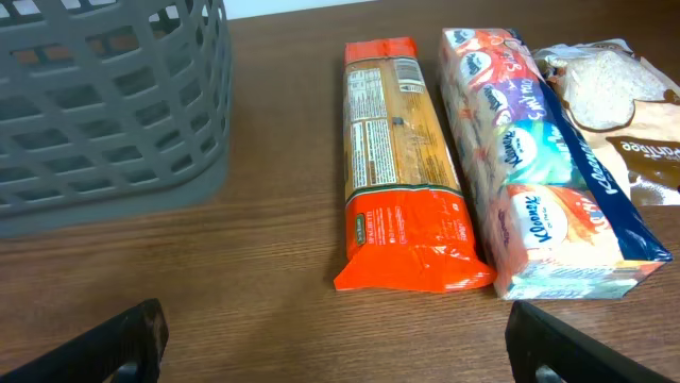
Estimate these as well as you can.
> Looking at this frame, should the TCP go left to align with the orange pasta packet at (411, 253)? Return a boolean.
False
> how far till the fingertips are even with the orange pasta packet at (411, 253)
About 10.6 cm
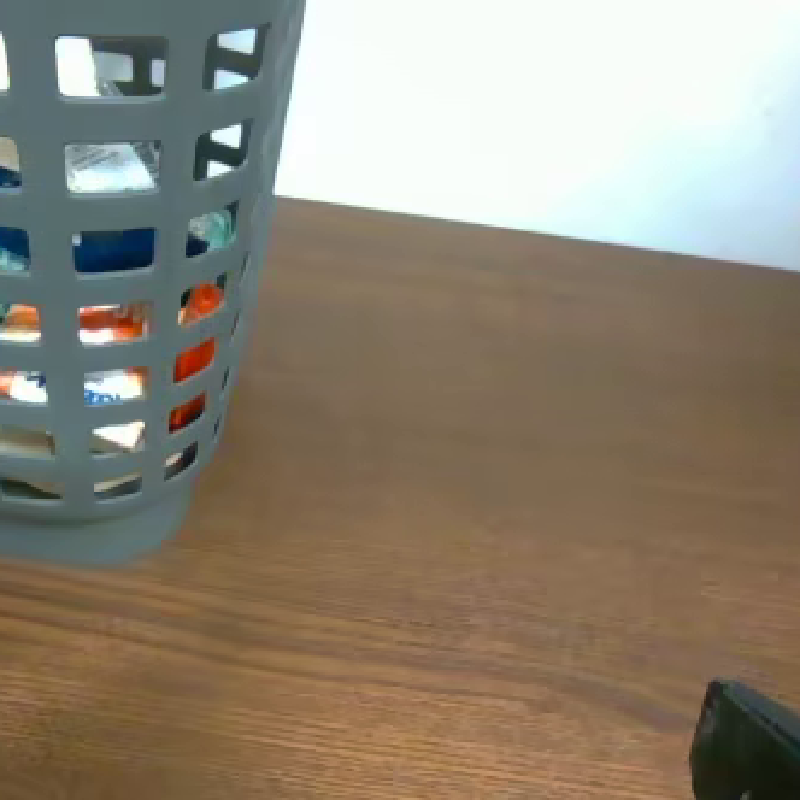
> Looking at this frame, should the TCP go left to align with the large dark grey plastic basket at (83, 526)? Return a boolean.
True
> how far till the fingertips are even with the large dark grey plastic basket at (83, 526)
About 17.4 cm
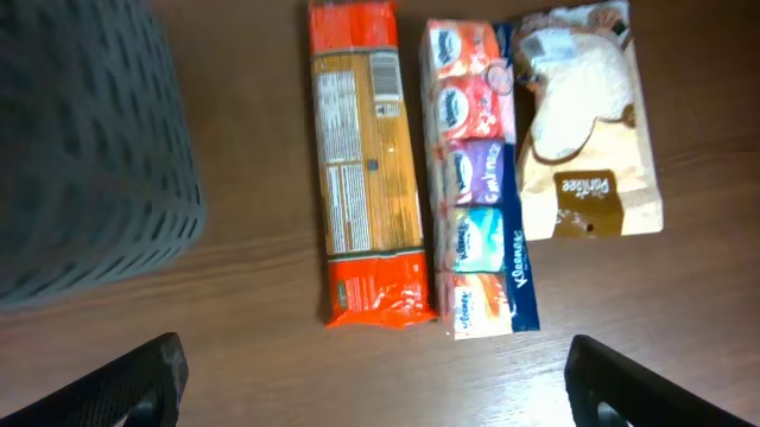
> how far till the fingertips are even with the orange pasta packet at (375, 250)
About 21.3 cm
